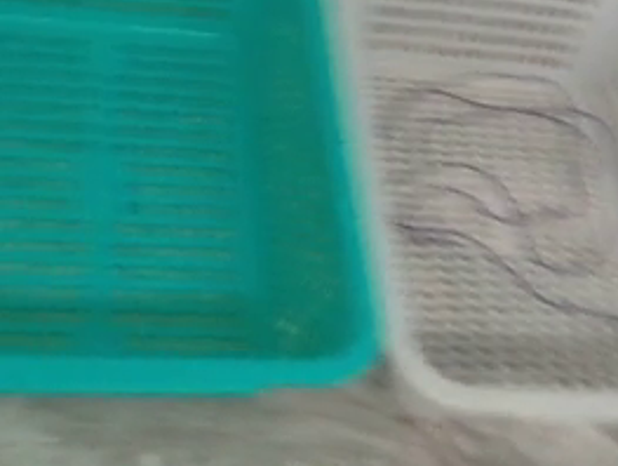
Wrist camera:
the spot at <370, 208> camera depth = 48 cm.
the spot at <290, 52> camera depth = 57 cm.
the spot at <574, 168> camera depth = 68 cm.
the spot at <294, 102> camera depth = 56 cm.
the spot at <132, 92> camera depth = 62 cm.
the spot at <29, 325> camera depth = 51 cm.
